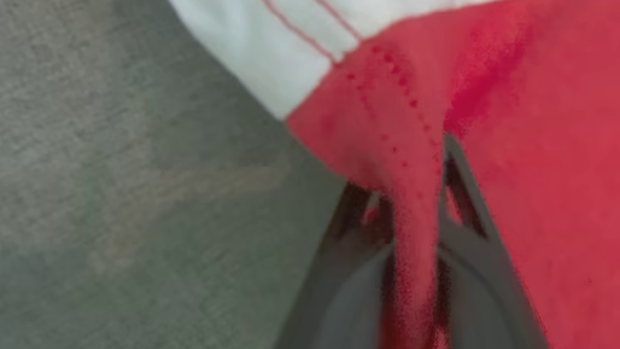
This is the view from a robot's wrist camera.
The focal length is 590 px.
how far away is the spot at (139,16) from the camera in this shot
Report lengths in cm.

Looks like 11.3 centimeters.

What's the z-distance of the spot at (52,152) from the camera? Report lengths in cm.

About 11.4 centimeters from the camera.

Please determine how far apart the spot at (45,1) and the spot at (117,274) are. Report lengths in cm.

It's about 5.2 centimeters.

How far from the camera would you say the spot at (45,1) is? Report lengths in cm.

Depth: 11.0 centimeters.

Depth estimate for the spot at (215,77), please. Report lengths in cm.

I'd estimate 11.8 centimeters.

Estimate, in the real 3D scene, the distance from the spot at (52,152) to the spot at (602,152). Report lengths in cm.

It's about 12.3 centimeters.

